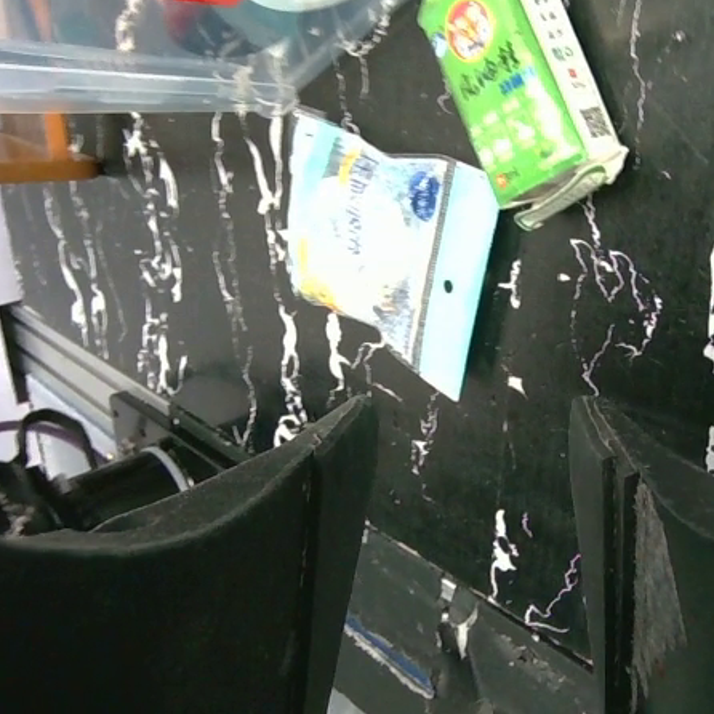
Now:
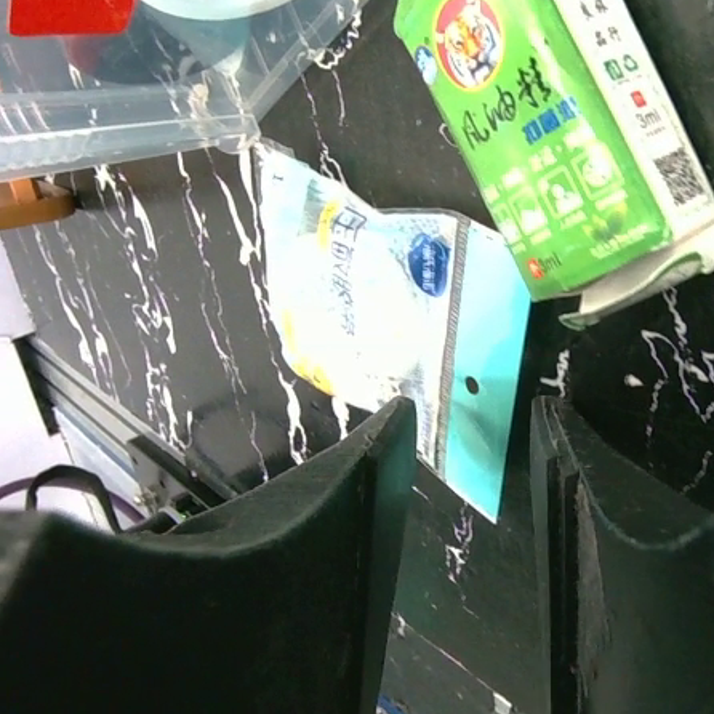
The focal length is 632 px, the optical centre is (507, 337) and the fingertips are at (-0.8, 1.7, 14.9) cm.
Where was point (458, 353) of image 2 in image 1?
[439, 264]
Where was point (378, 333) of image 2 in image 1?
[378, 251]
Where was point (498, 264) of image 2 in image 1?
[474, 193]
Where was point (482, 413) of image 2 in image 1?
[454, 309]
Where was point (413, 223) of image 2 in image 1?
[413, 166]
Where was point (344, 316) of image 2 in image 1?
[352, 239]
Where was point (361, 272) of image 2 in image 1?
[370, 203]
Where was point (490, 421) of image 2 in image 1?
[460, 315]
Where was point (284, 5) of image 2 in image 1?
[328, 8]
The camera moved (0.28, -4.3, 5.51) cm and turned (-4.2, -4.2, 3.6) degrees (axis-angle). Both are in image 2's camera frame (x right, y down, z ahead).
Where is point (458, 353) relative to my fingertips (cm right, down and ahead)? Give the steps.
In image 1: (439, 264)
Lens distortion: small
With the camera's turn undone = (439, 264) rotated by (4.2, 4.2, -3.6) degrees = (479, 220)
Parallax in y = 220 − 353 = -133 px
Pixels from centre = 220 − 337 = -117 px
Depth = (focal length × move down − pixels from centre × move ahead) / parallax = (632 × (-4.3) − (-117) × 5.51) / (-133) = (-2717.6 − (-644.67)) / (-133) = -2072.93 / (-133) = 15.6 cm
Right of the camera = (x − centre x) × depth / focal length = (458 − 507) × 15.6 / 632 = -1.2 cm
Down from the camera = (y − centre y) × depth / focal length = (353 − 337) × 15.6 / 632 = 0.4 cm
Offset = (right, down, depth) − fingertips = (-1.2, 0.4, 15.6) − (-0.8, 1.7, 14.9) = (-0.4, -1.3, 0.7) cm
Between the fingers? maybe
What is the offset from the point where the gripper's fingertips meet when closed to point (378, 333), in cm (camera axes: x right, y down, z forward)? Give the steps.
In image 1: (378, 251)
Lens distortion: small
With the camera's turn undone = (378, 251) rotated by (4.2, 4.2, -3.6) degrees = (418, 212)
Parallax in y = 212 − 333 = -121 px
Pixels from centre = 212 − 337 = -125 px
Depth = (focal length × move down − pixels from centre × move ahead) / parallax = (632 × (-4.3) − (-125) × 5.51) / (-121) = (-2717.6 − (-688.75)) / (-121) = -2028.85 / (-121) = 16.8 cm
Right of the camera = (x − centre x) × depth / focal length = (378 − 507) × 16.8 / 632 = -3.4 cm
Down from the camera = (y − centre y) × depth / focal length = (333 − 337) × 16.8 / 632 = -0.1 cm
Offset = (right, down, depth) − fingertips = (-3.4, -0.1, 16.8) − (-0.8, 1.7, 14.9) = (-2.6, -1.8, 1.9) cm
Between the fingers? no
